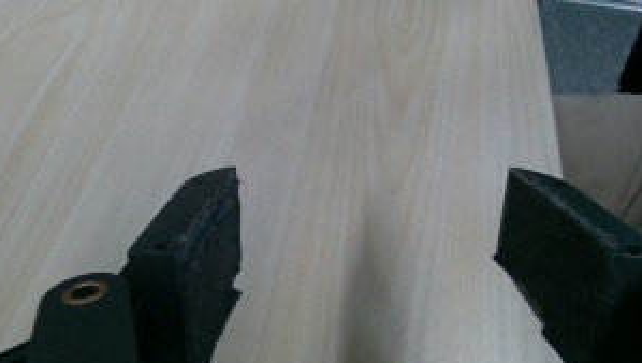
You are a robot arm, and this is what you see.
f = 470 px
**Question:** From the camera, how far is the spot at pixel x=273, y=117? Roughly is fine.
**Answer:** 20 cm

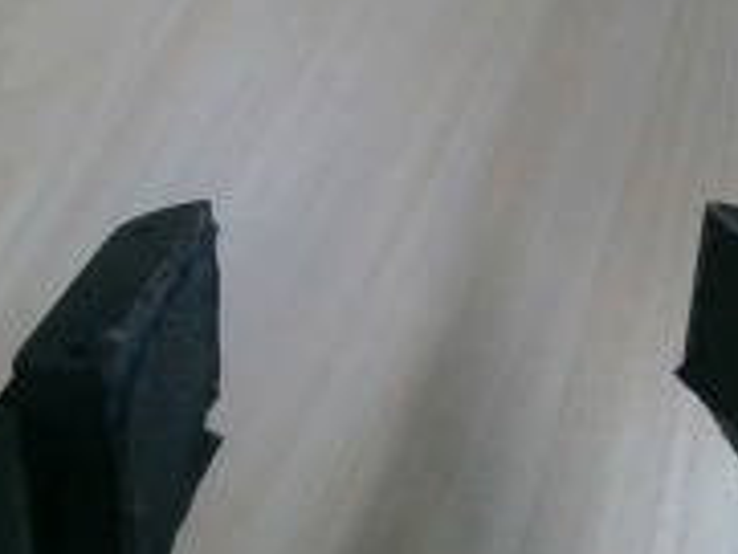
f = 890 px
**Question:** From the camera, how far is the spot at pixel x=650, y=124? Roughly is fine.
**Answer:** 21 cm

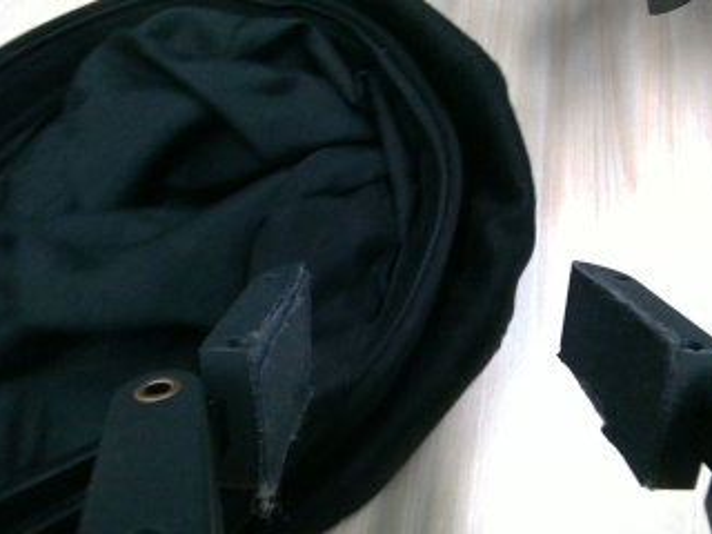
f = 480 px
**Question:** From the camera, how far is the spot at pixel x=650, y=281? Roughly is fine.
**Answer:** 18 cm

